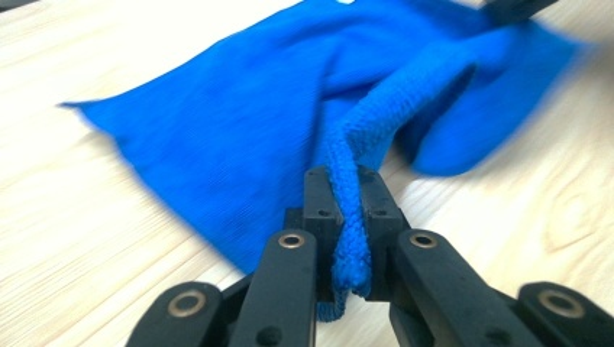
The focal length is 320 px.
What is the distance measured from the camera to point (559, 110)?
0.692ft

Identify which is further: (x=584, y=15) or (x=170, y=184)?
(x=584, y=15)

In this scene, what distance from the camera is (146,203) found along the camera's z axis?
0.178m

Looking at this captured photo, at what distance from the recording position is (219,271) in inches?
6.10

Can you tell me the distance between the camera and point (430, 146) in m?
0.186

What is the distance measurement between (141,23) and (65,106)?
0.366 ft

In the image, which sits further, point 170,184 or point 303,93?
point 303,93

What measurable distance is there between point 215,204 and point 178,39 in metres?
0.176

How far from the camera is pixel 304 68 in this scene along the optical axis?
23.6cm

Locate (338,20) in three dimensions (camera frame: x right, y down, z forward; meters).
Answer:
(0.026, -0.128, 0.262)

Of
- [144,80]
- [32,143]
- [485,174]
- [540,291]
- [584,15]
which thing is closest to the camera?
[540,291]

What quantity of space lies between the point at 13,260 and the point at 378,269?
188 millimetres

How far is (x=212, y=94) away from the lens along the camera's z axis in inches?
8.86

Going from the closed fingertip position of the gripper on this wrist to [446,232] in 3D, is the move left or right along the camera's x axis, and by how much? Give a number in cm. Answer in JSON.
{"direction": "right", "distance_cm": 6.3}

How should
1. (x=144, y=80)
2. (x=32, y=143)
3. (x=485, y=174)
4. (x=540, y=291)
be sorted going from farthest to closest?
(x=144, y=80) > (x=32, y=143) > (x=485, y=174) > (x=540, y=291)

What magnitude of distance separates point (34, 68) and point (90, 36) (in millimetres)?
53

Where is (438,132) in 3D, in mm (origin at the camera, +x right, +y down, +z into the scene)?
(78, -25, 188)

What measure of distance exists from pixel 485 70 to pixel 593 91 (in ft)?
0.275

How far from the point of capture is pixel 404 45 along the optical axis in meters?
0.247

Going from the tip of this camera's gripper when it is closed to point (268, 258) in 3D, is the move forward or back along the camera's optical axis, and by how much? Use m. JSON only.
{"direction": "back", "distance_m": 0.046}

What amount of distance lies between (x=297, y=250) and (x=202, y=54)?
0.751 feet

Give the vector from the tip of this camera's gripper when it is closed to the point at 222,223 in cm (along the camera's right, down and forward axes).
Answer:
(-5.5, 1.9, 5.4)

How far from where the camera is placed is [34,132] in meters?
0.212

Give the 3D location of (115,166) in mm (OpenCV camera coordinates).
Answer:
(-119, -4, 194)

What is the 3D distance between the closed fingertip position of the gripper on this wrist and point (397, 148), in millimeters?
95

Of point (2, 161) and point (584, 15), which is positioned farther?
point (584, 15)

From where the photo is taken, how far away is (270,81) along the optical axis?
230mm
